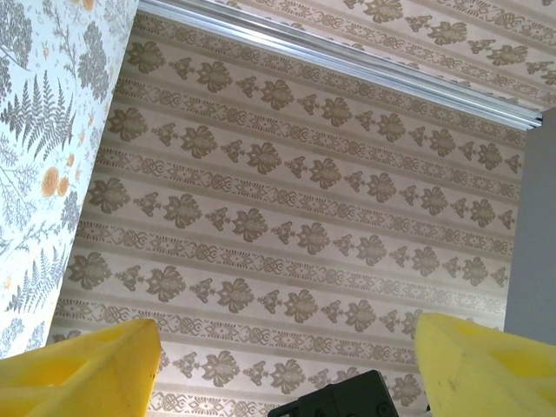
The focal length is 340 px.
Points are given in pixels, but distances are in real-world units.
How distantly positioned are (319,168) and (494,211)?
456 mm

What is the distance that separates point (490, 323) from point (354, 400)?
0.806 metres

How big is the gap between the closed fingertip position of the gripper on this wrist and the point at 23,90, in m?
0.390

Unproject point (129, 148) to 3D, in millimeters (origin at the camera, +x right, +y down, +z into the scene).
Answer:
(-288, -116, 643)

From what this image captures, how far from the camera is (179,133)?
666mm

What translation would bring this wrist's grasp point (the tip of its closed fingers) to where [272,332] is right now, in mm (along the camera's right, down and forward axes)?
(-19, 212, 582)

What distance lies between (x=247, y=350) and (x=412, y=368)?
370mm

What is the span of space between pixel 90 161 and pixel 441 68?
0.724 m

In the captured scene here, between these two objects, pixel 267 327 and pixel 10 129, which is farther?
pixel 267 327

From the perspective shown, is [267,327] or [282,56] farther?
[282,56]

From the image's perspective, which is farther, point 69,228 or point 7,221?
point 69,228

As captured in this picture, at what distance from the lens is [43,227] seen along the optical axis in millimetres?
441

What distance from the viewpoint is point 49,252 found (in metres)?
0.474

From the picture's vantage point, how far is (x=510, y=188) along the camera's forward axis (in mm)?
829

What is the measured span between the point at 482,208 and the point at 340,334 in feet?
1.507

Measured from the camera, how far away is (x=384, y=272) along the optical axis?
2.428 feet

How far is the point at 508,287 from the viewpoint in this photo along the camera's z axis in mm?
808

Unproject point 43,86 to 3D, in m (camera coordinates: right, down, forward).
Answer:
(-0.264, -0.136, 0.371)

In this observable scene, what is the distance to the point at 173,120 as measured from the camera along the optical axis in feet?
2.182

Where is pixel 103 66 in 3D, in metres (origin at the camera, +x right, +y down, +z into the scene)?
(-0.275, -0.221, 0.520)

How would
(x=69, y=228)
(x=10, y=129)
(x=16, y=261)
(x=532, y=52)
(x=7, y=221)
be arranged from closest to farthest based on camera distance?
1. (x=10, y=129)
2. (x=7, y=221)
3. (x=16, y=261)
4. (x=69, y=228)
5. (x=532, y=52)

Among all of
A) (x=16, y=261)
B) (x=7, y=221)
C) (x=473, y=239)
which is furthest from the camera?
(x=473, y=239)

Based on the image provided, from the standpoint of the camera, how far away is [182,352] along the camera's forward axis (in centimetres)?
63.5

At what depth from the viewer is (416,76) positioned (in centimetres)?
76.1

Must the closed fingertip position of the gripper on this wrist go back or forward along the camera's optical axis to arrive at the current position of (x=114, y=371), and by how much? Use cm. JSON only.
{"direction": "back", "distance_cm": 2.4}

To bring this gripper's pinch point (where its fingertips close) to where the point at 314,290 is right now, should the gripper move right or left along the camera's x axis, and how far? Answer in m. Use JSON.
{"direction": "right", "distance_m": 0.069}

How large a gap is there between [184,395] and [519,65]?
36.26 inches
